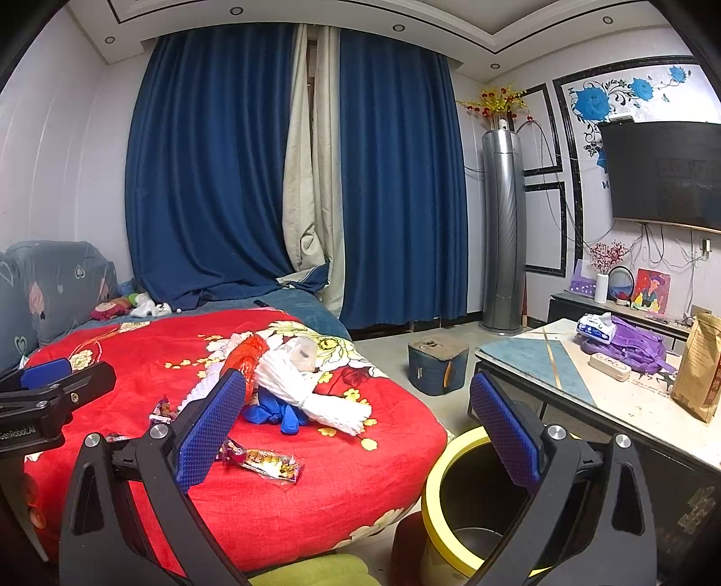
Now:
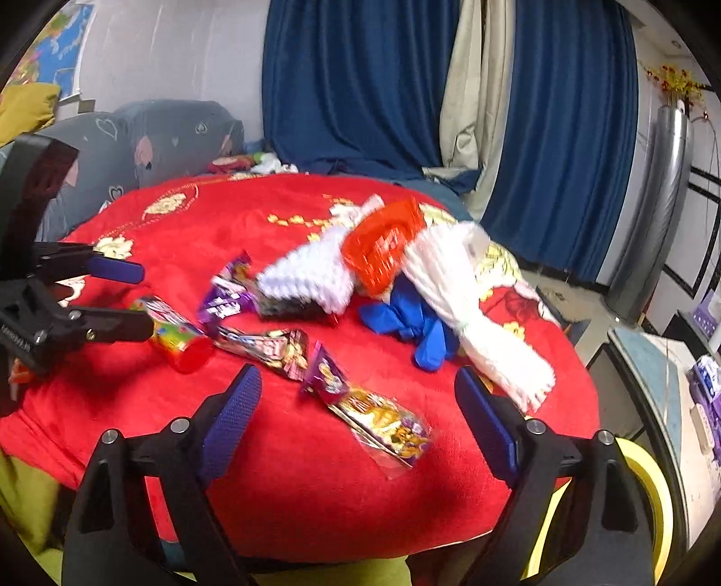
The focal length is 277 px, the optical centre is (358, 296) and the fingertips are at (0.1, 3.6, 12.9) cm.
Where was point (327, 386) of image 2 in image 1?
[235, 452]
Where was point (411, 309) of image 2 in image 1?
[271, 403]
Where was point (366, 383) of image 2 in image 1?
[256, 448]
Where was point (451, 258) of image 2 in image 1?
[280, 369]
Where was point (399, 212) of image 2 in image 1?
[245, 349]
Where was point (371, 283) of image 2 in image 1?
[243, 396]
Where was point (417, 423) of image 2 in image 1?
[291, 459]
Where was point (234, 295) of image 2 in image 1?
[167, 423]
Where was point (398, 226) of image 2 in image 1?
[246, 359]
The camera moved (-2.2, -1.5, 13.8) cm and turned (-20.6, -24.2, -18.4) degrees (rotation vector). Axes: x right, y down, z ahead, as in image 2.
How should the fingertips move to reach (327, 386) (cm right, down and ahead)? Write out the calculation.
Match in image 1: (235, 452)
Lens distortion: too large to triangulate
Depth ≈ 13.3 cm
Right of the camera ≈ -1.5 cm
Down from the camera ≈ 4.5 cm
From the fingertips = (right, down, depth) - fingertips = (-1.5, 4.5, 13.3) - (0.1, 3.6, 12.9) = (-1.6, 0.9, 0.4) cm
If I closed now, would that point be between the fingertips? yes
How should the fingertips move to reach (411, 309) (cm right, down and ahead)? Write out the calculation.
Match in image 1: (271, 403)
Lens distortion: too large to triangulate
Depth ≈ 19.7 cm
Right of the camera = (x - centre x) * depth / focal length = (411 - 358) * 19.7 / 277 = 3.8 cm
Down from the camera = (y - centre y) * depth / focal length = (309 - 296) * 19.7 / 277 = 0.9 cm
From the fingertips = (right, down, depth) - fingertips = (3.8, 0.9, 19.7) - (0.1, 3.6, 12.9) = (3.7, -2.7, 6.8) cm
If I closed now, would that point be between the fingertips? no
